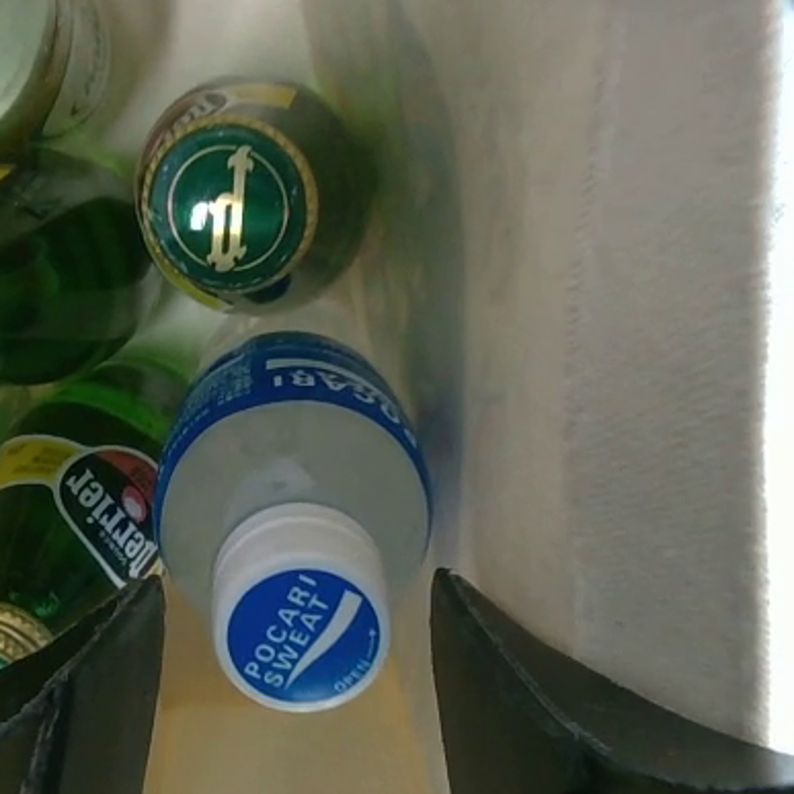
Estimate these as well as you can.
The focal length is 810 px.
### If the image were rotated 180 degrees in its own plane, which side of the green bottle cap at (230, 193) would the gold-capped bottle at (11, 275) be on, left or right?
right

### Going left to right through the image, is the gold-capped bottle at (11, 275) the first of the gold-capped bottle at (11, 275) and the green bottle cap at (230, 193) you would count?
yes

